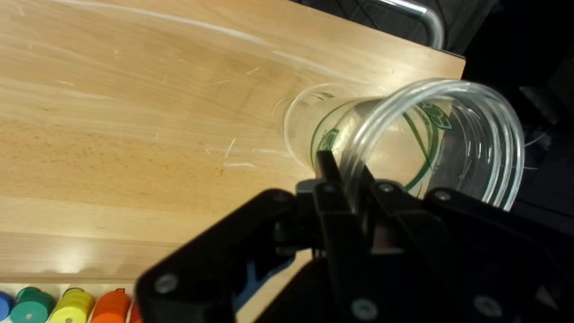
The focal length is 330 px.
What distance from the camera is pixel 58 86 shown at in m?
0.369

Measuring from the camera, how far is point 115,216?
403mm

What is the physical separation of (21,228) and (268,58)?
1.153ft

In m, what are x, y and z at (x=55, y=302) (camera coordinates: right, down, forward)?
(-0.283, 0.169, 0.401)

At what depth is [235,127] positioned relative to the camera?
42.4cm

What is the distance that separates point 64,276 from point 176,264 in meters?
0.414

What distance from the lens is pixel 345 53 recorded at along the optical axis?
17.42 inches

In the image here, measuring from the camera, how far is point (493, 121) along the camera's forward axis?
0.185 metres

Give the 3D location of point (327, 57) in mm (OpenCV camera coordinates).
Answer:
(52, -140, 437)

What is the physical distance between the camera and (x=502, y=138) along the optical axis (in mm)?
187

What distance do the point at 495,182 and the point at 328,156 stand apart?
0.111 m

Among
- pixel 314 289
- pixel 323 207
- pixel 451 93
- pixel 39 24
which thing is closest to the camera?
pixel 314 289

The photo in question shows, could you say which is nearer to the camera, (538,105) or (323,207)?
(323,207)

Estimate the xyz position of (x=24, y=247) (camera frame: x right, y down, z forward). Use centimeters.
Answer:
(-30.6, 9.9, 38.3)

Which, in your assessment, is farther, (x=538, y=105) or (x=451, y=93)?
(x=538, y=105)

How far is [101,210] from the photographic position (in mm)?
397

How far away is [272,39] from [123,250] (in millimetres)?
327

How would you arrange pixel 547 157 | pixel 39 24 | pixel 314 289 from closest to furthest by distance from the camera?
1. pixel 314 289
2. pixel 39 24
3. pixel 547 157

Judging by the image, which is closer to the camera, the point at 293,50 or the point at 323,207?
the point at 323,207

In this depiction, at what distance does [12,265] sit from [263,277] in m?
0.422

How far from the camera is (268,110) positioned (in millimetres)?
434

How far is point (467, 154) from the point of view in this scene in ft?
0.677
